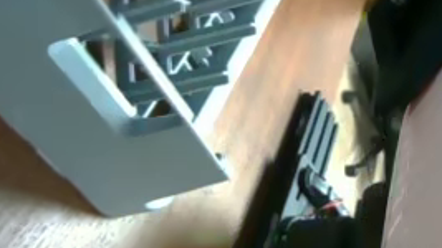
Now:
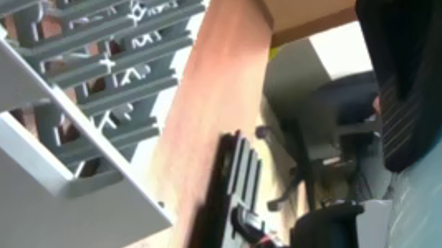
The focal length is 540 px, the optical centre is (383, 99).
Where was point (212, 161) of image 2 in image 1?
[288, 118]
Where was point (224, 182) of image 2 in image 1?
[296, 142]
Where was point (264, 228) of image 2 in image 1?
[330, 194]
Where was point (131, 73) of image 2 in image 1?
[215, 18]
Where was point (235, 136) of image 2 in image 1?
[314, 96]
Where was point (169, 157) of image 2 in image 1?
[243, 109]
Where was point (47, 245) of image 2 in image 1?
[108, 179]
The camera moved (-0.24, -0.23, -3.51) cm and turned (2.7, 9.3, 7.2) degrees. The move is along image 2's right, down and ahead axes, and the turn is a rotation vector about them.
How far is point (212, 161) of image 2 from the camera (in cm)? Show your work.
Same point in image 1: (288, 118)
Lens distortion: small
Corrected for the turn = (288, 118) rotated by (-2.7, -9.3, -7.2) degrees = (199, 163)
Parallax in x = 199 − 212 = -13 px
Pixels from centre = 199 − 383 = -184 px
Depth = (focal length × move right − pixels from centre × move ahead) / parallax = (540 × (-0.24) − (-184) × (-3.51)) / (-13) = (-129.6 − 645.84) / (-13) = -775.44 / (-13) = 59.6 cm
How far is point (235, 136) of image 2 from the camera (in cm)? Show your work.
Same point in image 1: (314, 96)
Lens distortion: small
Corrected for the turn = (314, 96) rotated by (-2.7, -9.3, -7.2) degrees = (224, 136)
Parallax in x = 224 − 235 = -11 px
Pixels from centre = 224 − 383 = -159 px
Depth = (focal length × move right − pixels from centre × move ahead) / parallax = (540 × (-0.24) − (-159) × (-3.51)) / (-11) = (-129.6 − 558.09) / (-11) = -687.69 / (-11) = 62.5 cm
